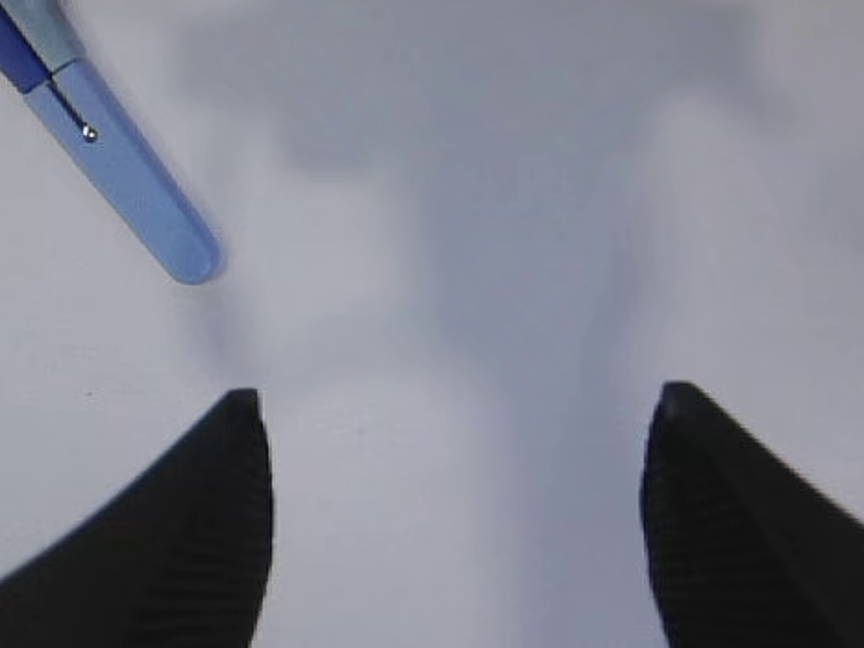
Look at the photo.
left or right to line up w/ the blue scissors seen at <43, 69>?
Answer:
Going by the photo, left.
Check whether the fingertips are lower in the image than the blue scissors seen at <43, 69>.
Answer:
Yes.
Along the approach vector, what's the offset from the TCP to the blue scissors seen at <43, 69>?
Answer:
Roughly 0.147 meters ahead of the tips.
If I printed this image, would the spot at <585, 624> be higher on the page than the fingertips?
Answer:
No.
